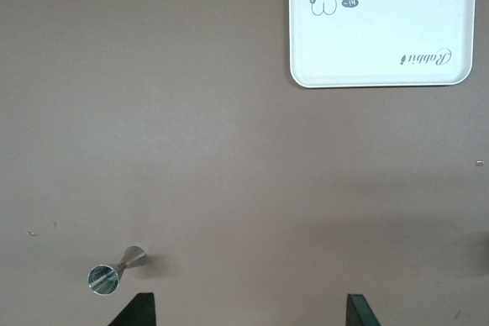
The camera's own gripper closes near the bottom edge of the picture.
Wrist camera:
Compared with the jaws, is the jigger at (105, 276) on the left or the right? Left for the jigger at (105, 276).
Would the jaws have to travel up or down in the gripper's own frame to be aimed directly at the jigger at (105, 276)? Go down.
